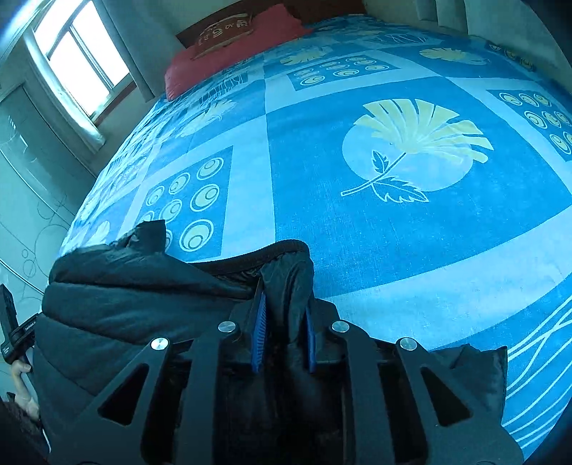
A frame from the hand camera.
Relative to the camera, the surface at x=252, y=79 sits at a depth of 41.4 centimeters.
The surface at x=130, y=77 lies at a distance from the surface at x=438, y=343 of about 206.9 centimeters.
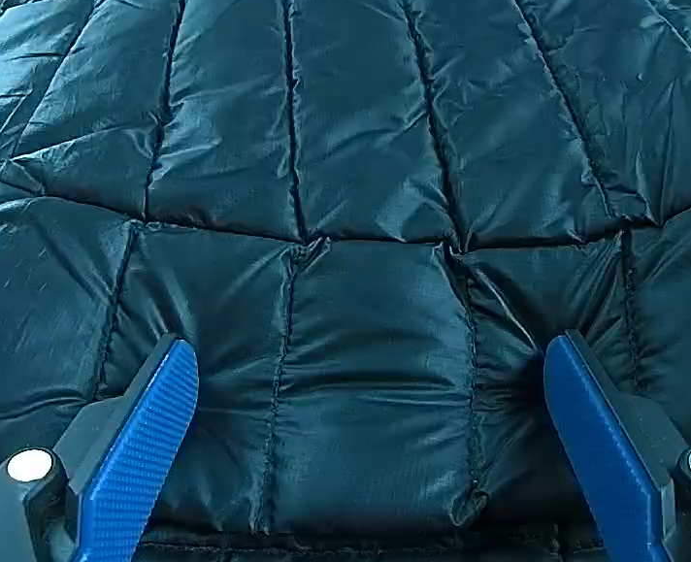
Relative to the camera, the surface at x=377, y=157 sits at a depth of 14.3 centimeters.
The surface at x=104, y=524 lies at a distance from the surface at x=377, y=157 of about 10.3 centimeters.
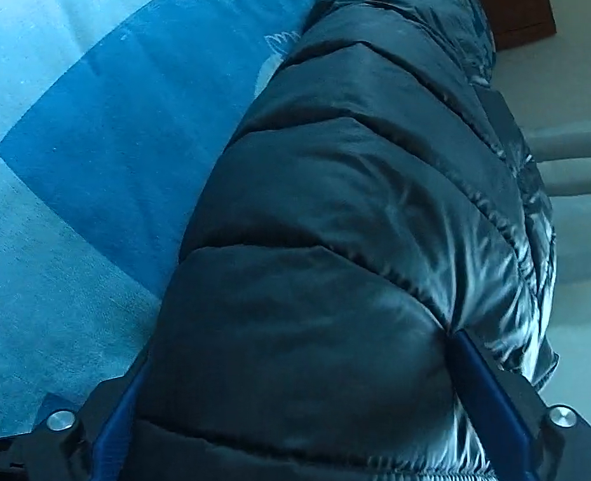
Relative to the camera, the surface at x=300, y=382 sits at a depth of 8.4 centimeters.
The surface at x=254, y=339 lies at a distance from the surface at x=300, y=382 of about 1.5 centimeters.
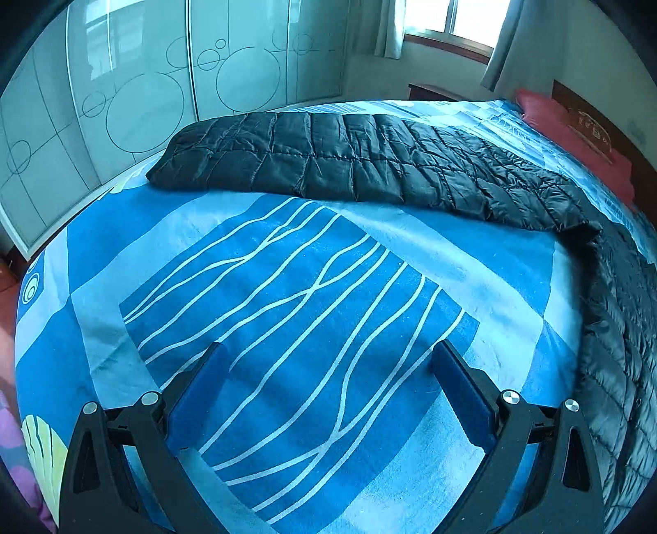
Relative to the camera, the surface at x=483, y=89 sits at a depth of 108.9 centimeters.
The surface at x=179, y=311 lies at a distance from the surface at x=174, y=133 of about 163.9 centimeters.
